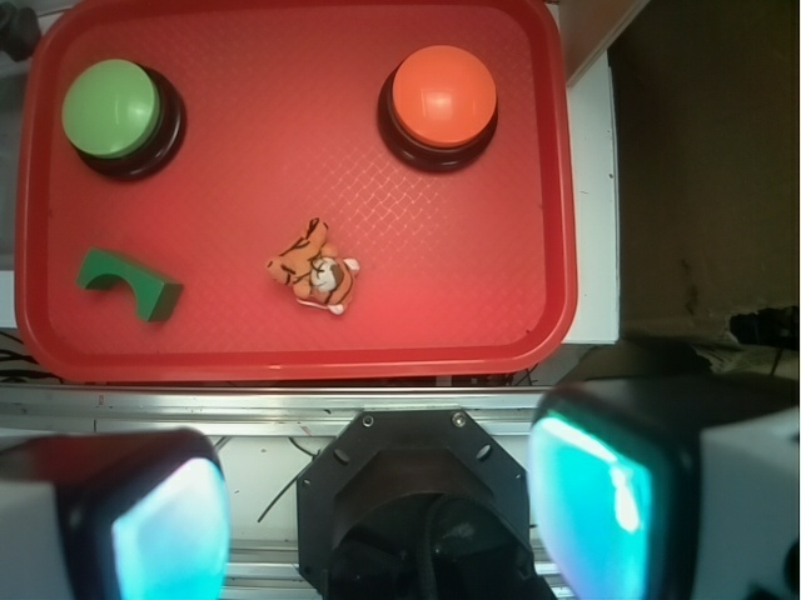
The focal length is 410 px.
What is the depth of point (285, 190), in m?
0.29
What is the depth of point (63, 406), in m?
0.27
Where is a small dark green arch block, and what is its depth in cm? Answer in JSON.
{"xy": [129, 283], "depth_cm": 28.7}
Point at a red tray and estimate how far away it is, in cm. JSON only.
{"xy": [289, 139], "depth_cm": 29.4}
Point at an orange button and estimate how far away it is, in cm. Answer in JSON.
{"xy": [441, 103], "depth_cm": 26.4}
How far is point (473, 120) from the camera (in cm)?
26.6
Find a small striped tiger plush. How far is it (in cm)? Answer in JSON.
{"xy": [314, 268], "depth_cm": 26.0}
